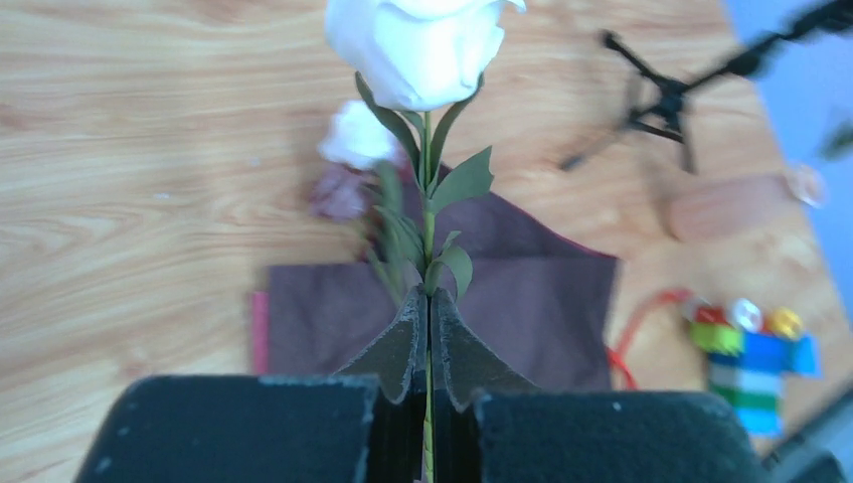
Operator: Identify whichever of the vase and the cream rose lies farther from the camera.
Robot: The vase
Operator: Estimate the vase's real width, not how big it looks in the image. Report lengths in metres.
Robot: Approximately 0.05 metres
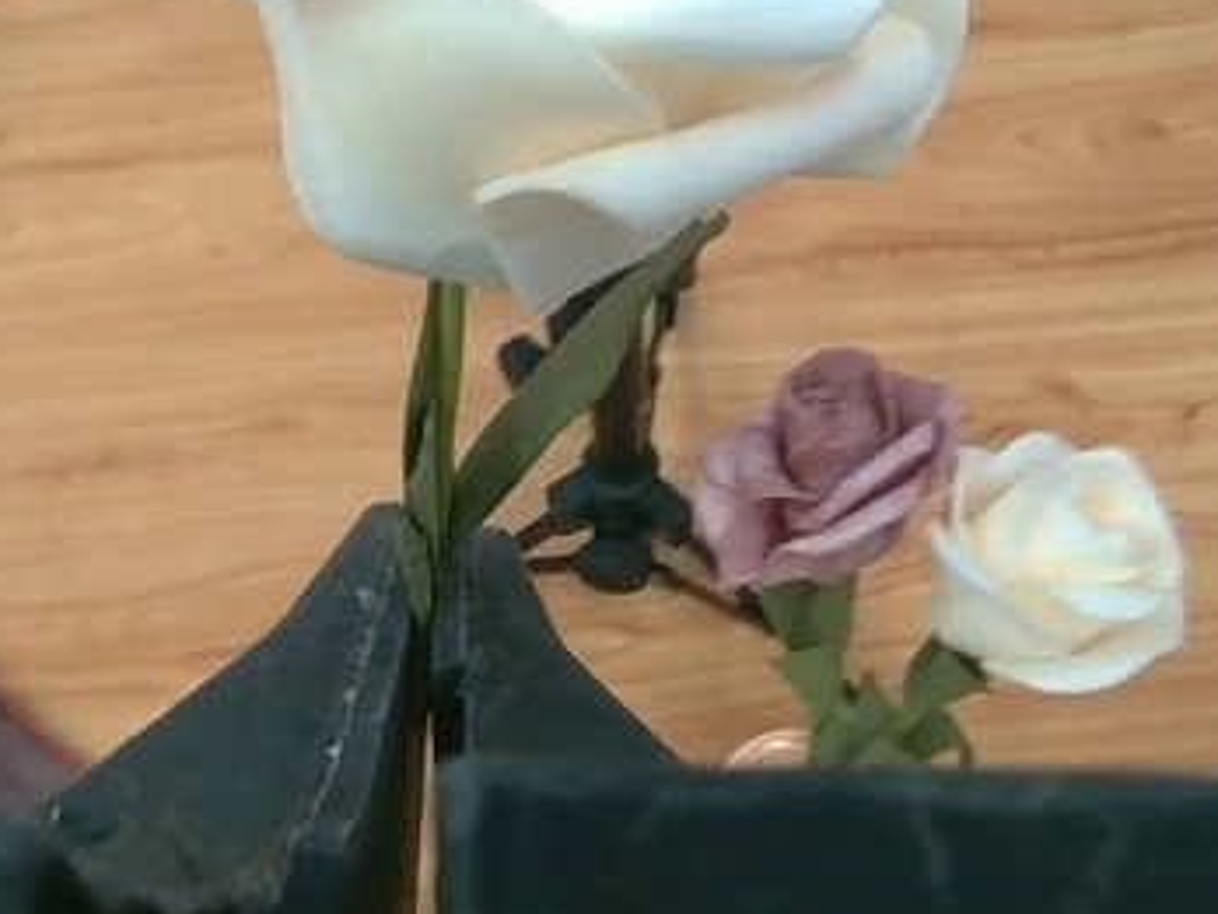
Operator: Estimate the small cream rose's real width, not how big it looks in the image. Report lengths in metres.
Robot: Approximately 0.04 metres
